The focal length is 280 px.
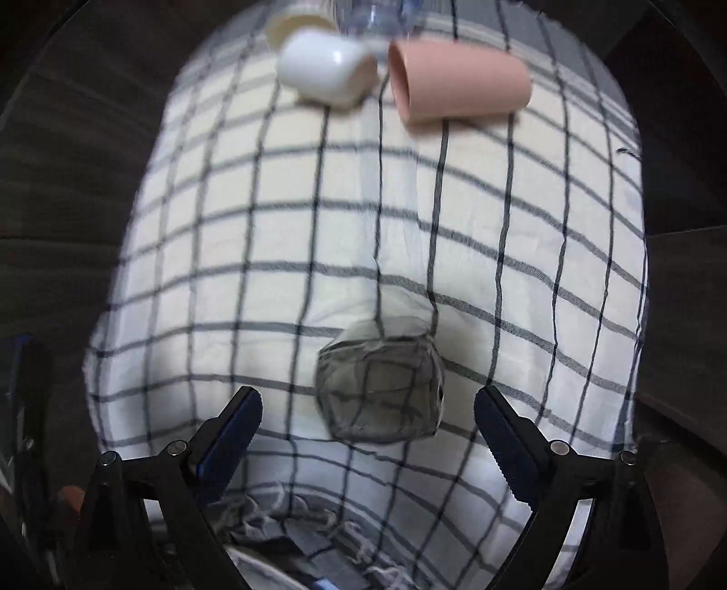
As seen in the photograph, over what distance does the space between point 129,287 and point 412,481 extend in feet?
1.21

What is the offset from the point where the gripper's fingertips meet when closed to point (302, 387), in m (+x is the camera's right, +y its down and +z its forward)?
(-0.056, 0.028, 0.098)

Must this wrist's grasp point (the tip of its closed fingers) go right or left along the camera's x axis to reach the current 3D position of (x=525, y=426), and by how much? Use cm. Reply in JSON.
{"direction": "right", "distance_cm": 5.2}

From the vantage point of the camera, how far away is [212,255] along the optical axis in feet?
0.75

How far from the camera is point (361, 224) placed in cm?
21.2

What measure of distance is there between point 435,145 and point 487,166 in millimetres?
47

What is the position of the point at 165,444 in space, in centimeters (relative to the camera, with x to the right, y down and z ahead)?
(-21.9, 14.4, 21.8)

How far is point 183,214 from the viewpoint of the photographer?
0.750ft

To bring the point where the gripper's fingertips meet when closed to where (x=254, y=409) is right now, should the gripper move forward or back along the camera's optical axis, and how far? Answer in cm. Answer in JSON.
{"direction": "back", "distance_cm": 2.5}

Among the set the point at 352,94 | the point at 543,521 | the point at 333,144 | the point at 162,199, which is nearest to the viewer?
the point at 543,521

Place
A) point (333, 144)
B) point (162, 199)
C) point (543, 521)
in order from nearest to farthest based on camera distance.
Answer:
point (543, 521) → point (333, 144) → point (162, 199)

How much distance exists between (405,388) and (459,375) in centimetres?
10.6

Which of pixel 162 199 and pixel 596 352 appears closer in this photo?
pixel 596 352

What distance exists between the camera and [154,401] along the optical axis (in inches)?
8.89

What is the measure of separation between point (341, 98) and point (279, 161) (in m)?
0.08

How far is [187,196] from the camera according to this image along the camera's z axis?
227 millimetres

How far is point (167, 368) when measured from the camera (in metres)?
0.24

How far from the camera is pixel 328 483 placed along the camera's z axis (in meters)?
0.26

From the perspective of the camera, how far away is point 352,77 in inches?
6.32

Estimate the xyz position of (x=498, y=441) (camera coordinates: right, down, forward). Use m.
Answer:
(0.048, 0.048, 0.086)

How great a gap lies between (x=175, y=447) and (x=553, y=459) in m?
0.12

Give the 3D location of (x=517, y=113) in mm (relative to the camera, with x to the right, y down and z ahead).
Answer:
(142, -187, 185)

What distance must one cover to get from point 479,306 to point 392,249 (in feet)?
0.27

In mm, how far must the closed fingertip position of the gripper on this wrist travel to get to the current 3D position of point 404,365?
21

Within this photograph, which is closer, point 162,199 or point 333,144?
point 333,144

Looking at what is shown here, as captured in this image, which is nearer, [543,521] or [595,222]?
[543,521]

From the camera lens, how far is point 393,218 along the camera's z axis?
20.8 centimetres
